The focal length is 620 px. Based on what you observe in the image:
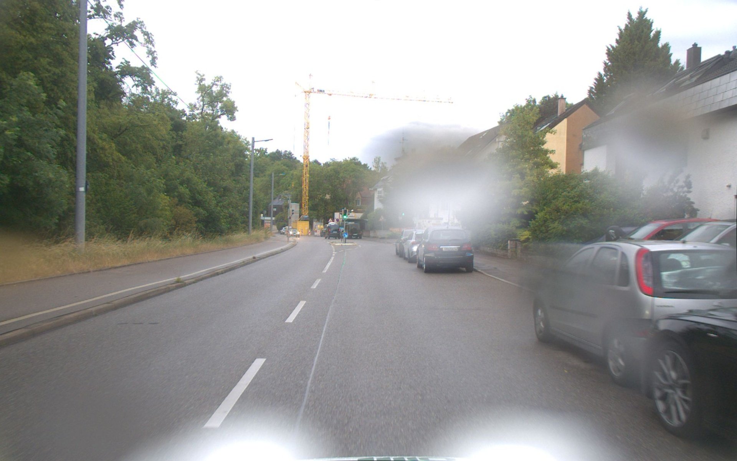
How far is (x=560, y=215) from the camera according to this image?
22201mm

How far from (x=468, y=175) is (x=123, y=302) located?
6502 centimetres

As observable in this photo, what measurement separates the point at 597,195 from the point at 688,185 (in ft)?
11.0

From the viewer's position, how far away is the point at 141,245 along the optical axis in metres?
24.8

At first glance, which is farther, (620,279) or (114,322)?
(114,322)

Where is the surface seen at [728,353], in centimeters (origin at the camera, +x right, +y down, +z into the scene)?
(235, 80, 410)

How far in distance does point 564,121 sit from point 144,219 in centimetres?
3458

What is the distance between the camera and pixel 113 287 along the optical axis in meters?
14.6

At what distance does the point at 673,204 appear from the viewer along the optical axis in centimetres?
2285

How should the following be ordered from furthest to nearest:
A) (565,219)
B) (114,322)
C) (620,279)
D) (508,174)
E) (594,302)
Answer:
1. (508,174)
2. (565,219)
3. (114,322)
4. (594,302)
5. (620,279)

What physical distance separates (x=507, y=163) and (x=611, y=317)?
32112 mm

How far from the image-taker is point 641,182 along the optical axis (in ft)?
83.2

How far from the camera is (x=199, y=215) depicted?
37256 mm

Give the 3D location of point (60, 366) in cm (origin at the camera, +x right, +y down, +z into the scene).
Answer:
(-354, 150, 700)

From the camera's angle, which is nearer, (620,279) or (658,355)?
(658,355)

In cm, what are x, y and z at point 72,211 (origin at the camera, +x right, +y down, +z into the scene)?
(-1032, -48, 2118)

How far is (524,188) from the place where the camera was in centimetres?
3392

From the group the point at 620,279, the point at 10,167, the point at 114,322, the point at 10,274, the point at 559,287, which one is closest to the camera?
the point at 620,279

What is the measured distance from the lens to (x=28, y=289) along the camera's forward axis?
44.6 feet

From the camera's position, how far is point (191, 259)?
88.1 ft

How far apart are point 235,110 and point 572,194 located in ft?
204

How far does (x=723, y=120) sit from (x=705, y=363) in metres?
20.8

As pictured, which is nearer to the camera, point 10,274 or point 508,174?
point 10,274
